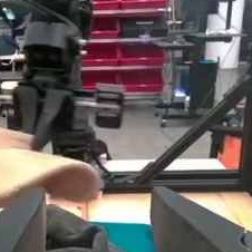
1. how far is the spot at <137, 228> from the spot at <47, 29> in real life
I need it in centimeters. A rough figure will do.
31
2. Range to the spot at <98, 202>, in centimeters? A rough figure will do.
74
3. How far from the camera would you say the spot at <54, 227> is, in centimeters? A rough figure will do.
46
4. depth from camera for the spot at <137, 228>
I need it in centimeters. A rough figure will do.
53
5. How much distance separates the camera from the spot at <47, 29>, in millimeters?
390
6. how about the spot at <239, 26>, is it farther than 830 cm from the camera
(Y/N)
N.
